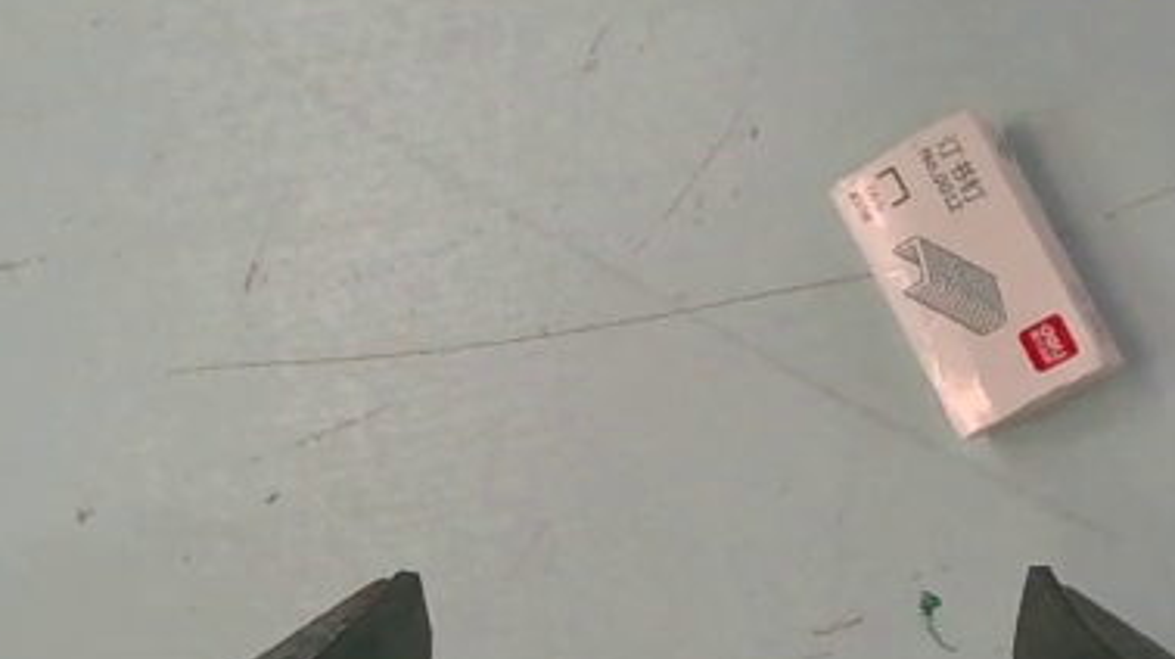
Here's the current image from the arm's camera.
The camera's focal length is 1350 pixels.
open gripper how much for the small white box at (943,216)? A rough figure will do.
0.03 metres.
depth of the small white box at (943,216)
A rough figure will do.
0.25 metres.
